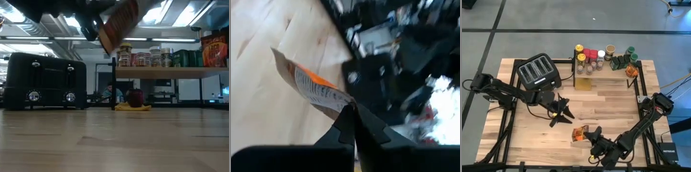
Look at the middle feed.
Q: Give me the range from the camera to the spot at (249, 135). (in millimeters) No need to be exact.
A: 209 mm
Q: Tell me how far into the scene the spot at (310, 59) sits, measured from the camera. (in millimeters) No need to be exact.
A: 387 mm
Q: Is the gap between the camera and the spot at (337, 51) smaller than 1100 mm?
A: yes
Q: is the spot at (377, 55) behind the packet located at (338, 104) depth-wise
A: yes
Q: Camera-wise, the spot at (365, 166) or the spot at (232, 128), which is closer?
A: the spot at (365, 166)
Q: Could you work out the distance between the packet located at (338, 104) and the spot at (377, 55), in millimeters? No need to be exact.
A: 418 mm
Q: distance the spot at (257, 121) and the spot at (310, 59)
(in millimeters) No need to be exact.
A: 203 mm
